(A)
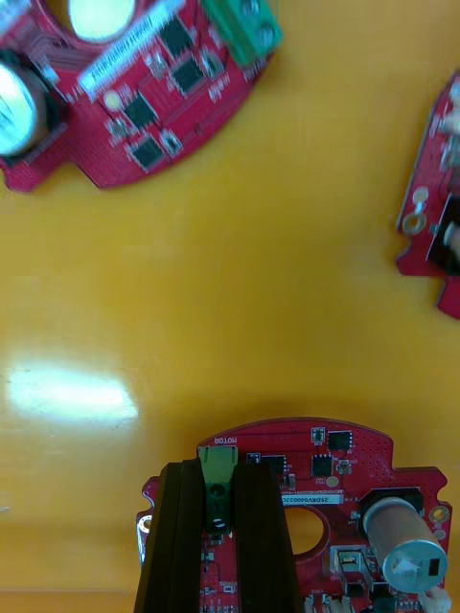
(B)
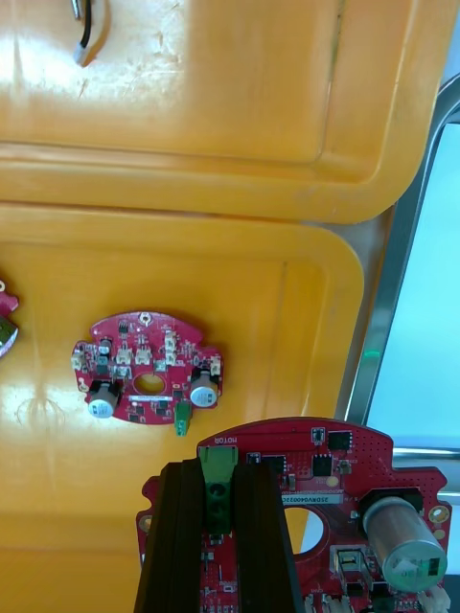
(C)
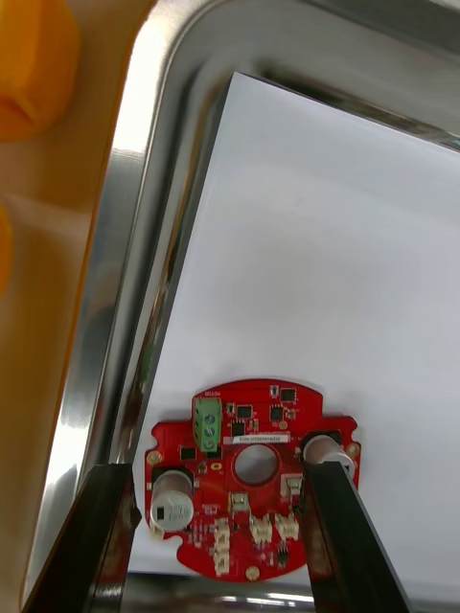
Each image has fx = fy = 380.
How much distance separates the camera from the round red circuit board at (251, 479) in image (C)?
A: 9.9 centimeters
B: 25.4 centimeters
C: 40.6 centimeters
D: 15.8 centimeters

D

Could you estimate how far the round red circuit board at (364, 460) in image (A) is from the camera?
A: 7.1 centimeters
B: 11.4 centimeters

B

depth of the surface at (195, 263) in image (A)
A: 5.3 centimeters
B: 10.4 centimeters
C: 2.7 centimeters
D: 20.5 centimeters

B

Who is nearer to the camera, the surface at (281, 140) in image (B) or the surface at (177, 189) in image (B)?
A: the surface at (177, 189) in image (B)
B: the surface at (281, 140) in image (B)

A

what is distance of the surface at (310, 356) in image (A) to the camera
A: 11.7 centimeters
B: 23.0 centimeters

A

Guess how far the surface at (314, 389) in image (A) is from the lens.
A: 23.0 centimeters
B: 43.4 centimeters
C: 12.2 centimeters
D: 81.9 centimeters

C

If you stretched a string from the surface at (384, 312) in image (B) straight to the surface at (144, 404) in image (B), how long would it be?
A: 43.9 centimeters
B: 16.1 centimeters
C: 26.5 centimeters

B

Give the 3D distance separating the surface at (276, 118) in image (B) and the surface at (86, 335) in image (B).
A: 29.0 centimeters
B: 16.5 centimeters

B

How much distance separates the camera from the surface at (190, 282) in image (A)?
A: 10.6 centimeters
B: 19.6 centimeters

A

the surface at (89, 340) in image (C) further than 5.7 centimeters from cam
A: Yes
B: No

A

